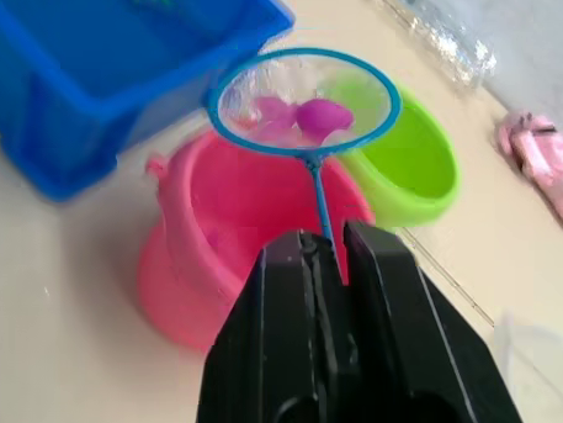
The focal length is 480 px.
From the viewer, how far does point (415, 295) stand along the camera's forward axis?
2.60 inches

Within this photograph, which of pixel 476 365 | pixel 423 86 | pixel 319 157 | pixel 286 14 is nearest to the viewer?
pixel 476 365

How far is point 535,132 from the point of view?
0.67m

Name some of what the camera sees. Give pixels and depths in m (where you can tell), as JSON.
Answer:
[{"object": "net", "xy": [304, 99]}, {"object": "pink fish", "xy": [324, 119], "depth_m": 0.191}]

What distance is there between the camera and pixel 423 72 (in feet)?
2.11

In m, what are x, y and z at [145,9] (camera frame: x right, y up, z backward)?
(-0.106, 0.159, -0.378)

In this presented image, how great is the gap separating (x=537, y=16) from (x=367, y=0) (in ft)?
0.86

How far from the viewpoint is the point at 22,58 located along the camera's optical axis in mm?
226

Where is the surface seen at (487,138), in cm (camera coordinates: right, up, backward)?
(28.2, 10.0, -65.1)

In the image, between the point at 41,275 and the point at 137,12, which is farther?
the point at 137,12

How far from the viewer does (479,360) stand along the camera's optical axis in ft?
0.20

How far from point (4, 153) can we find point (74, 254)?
72 mm

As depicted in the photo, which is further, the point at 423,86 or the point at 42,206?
the point at 423,86

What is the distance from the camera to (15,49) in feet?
0.74

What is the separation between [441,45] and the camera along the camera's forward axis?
27.27 inches

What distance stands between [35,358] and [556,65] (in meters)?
0.77

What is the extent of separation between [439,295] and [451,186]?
299 mm

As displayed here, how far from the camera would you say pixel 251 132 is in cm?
19.0
